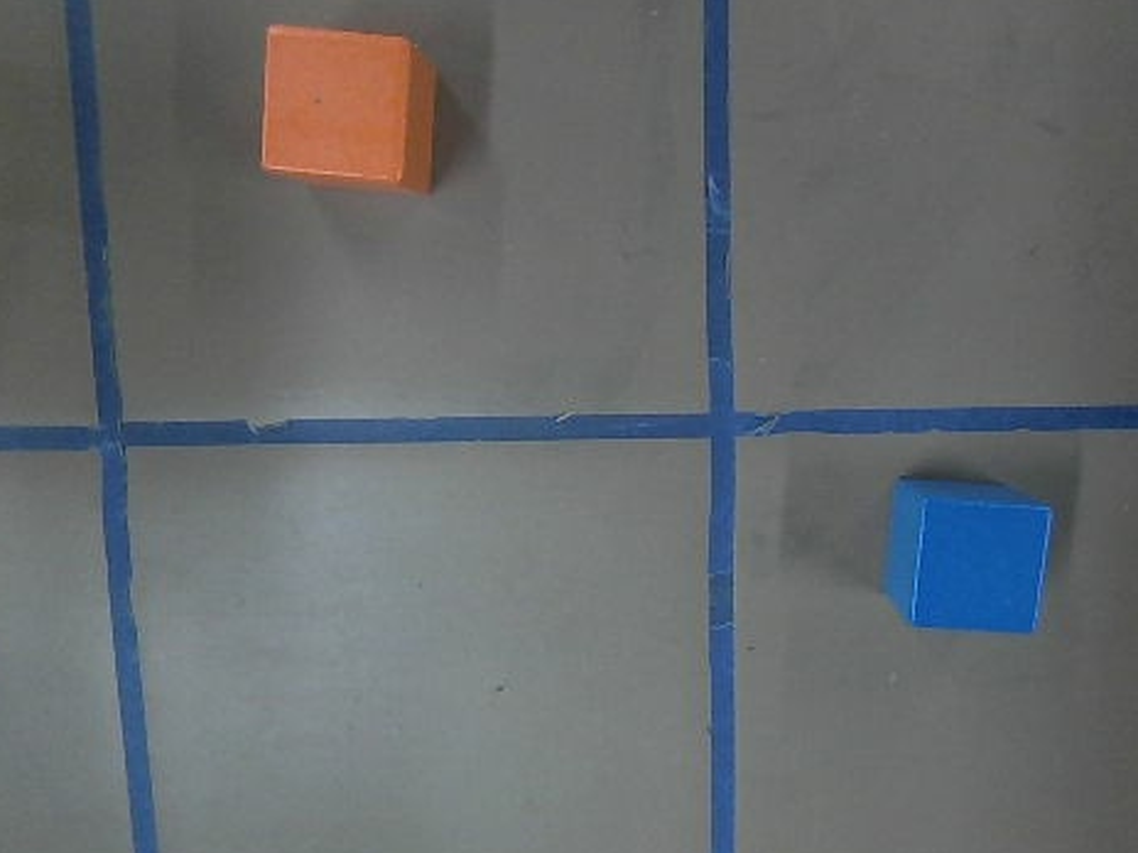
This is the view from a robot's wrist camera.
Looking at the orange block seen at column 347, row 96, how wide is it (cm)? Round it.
I'd say 6 cm.
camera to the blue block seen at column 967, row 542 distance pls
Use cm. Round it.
That's 42 cm.
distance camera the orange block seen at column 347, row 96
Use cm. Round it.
It's roughly 39 cm from the lens.
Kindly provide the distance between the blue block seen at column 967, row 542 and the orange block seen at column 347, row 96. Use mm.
approx 272 mm
